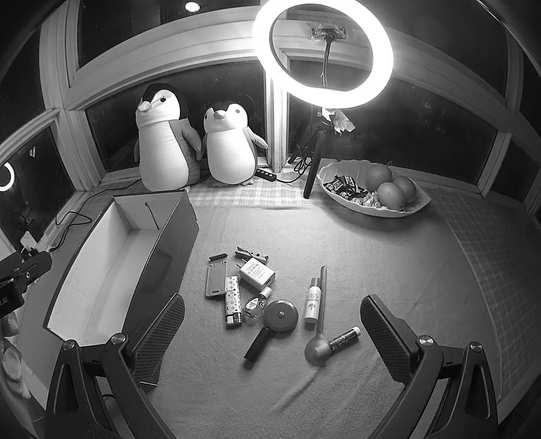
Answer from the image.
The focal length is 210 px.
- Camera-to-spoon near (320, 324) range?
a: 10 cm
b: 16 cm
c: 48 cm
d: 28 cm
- d: 28 cm
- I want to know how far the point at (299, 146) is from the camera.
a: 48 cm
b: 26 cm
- a: 48 cm
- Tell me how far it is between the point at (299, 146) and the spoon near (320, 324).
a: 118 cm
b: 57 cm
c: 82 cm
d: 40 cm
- d: 40 cm
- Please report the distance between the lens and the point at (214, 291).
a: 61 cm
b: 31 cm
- b: 31 cm
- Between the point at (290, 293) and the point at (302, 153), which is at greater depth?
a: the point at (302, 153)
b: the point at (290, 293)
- a: the point at (302, 153)
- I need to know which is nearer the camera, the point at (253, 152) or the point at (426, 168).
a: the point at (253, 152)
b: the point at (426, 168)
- a: the point at (253, 152)
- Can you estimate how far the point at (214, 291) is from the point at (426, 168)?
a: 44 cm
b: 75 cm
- b: 75 cm
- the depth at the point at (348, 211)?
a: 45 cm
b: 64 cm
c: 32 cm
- a: 45 cm
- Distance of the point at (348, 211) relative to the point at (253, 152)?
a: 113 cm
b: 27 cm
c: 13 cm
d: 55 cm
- b: 27 cm
